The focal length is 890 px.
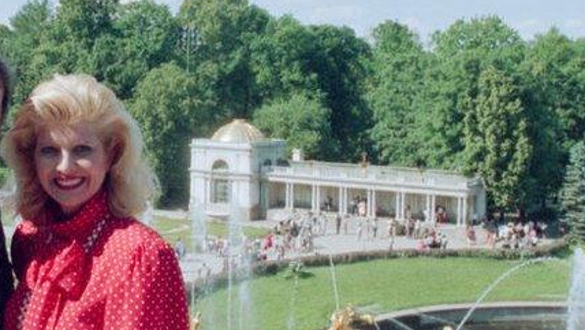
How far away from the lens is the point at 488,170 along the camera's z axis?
47.6 metres

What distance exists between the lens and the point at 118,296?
7.57ft

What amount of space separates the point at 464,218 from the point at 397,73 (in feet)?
52.3

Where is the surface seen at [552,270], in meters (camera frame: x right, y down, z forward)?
(10.65, 4.32, 38.08)

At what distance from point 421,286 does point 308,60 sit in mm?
31352

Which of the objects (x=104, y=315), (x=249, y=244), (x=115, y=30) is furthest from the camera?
(x=115, y=30)

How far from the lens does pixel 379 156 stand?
198ft

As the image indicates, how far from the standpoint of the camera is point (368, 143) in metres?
61.8

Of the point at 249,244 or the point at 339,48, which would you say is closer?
the point at 249,244

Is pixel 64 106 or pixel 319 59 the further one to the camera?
pixel 319 59

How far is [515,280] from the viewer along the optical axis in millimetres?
35895

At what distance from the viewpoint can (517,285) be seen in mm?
34709

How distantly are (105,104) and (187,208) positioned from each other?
4950 cm

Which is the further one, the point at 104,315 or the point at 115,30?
the point at 115,30

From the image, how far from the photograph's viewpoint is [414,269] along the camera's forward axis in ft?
120

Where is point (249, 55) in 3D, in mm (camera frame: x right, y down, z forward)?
(-3037, -7648, 62111)

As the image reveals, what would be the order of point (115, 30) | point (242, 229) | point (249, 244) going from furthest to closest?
1. point (115, 30)
2. point (242, 229)
3. point (249, 244)

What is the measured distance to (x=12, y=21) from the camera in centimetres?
6904

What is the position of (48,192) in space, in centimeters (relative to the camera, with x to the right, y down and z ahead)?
(-73, 8, 260)

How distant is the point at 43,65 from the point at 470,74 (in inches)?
1065

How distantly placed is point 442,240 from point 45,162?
131 ft

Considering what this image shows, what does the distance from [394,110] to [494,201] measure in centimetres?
1331

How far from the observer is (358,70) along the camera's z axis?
65337 millimetres
